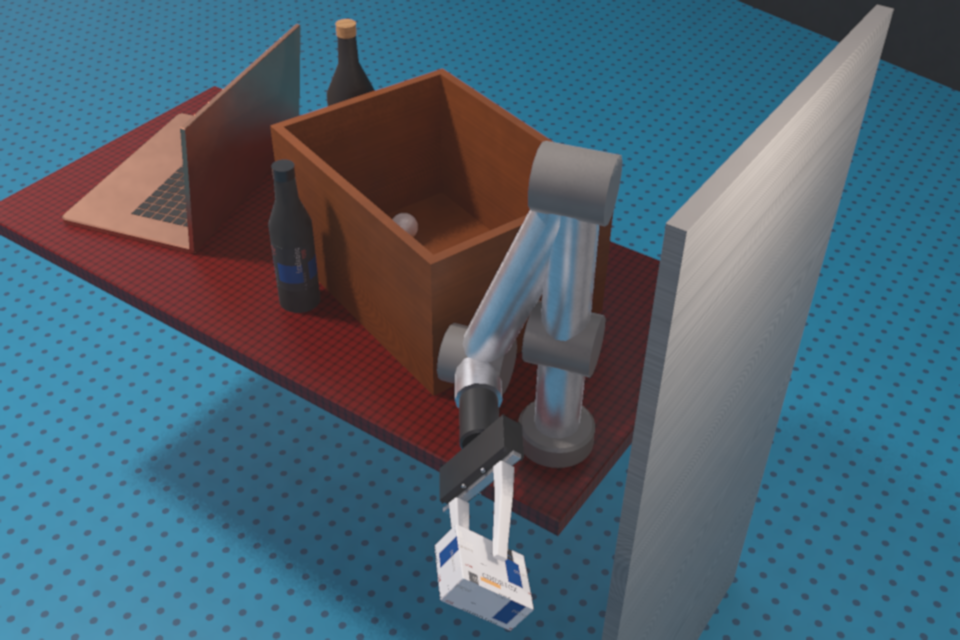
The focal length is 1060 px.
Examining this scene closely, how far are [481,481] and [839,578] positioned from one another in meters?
1.098

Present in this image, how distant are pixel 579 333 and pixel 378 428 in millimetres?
325

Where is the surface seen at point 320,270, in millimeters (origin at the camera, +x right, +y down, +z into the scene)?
(-236, -73, 1564)

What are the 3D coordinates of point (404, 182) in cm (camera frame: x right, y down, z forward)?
(-12.2, -22.2, 170.5)

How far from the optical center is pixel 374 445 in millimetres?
2215

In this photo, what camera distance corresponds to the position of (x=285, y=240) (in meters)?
1.448

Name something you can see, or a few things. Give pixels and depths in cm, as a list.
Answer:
- laptop [210,160]: 158.5 cm
- bottle [292,244]: 145.3 cm

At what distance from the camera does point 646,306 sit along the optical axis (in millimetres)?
1553

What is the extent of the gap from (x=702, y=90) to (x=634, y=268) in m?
1.963

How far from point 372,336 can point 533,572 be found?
0.704m

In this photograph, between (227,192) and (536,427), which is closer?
(536,427)

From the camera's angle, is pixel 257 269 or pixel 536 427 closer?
pixel 536 427

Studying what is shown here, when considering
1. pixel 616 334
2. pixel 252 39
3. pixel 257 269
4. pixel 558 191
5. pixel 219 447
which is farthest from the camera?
pixel 252 39

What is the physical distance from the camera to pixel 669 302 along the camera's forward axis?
0.951 metres

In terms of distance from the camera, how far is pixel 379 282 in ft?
4.614

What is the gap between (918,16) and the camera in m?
3.420

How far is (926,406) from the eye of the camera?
232.4 centimetres

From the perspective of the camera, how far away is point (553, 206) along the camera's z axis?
42.05 inches
